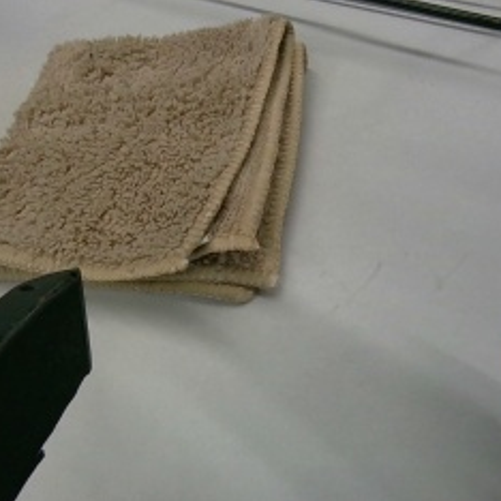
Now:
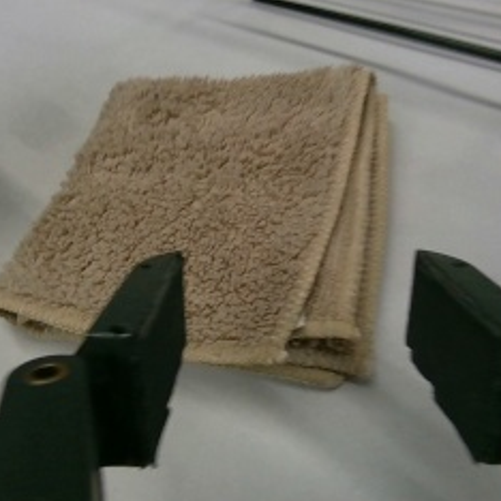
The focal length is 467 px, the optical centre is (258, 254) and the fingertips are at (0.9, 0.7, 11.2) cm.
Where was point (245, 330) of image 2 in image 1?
[156, 249]
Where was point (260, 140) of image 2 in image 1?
[184, 89]
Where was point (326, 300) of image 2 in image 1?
[231, 220]
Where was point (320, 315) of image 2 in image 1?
[224, 232]
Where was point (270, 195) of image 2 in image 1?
[192, 137]
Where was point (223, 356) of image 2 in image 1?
[136, 271]
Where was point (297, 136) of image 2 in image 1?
[217, 83]
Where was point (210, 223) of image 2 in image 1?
[135, 164]
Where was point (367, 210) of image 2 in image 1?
[277, 144]
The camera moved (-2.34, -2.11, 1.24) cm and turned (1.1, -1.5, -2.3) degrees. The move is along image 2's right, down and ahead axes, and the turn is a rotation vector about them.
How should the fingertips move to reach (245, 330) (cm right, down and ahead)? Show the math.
Match in image 1: (156, 249)
Lens distortion: small
Without the rotation = (156, 249) rotated by (-1.1, 1.5, 2.3) degrees = (169, 254)
Shift in x = 169 - 245 = -76 px
Pixels from centre = 169 - 258 = -89 px
Depth = (focal length × move right - pixels from centre × move ahead) / shift = (467 × (-2.34) - (-89) × 1.24) / (-76) = (-1092.78 - (-110.36)) / (-76) = -982.42 / (-76) = 12.9 cm
Right of the camera = (x - centre x) × depth / focal length = (245 - 258) × 12.9 / 467 = -0.4 cm
Down from the camera = (y - centre y) × depth / focal length = (330 - 254) × 12.9 / 467 = 2.1 cm
From the fingertips = (right, down, depth) - fingertips = (-0.4, 2.1, 12.9) - (0.9, 0.7, 11.2) = (-1.3, 1.4, 1.7) cm
Would closing now pinch that exact spot? no
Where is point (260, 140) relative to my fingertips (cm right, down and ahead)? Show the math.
Match in image 1: (184, 89)
Lens distortion: small
Without the rotation = (184, 89) rotated by (-1.1, 1.5, 2.3) degrees = (203, 97)
Shift in x = 203 - 260 = -57 px
Pixels from centre = 203 - 258 = -55 px
Depth = (focal length × move right - pixels from centre × move ahead) / shift = (467 × (-2.34) - (-55) × 1.24) / (-57) = (-1092.78 - (-68.2)) / (-57) = -1024.58 / (-57) = 18.0 cm
Right of the camera = (x - centre x) × depth / focal length = (260 - 258) × 18.0 / 467 = 0.1 cm
Down from the camera = (y - centre y) × depth / focal length = (140 - 254) × 18.0 / 467 = -4.4 cm
From the fingertips = (right, down, depth) - fingertips = (0.1, -4.4, 18.0) - (0.9, 0.7, 11.2) = (-0.8, -5.1, 6.8) cm
Would closing now pinch that exact spot? no
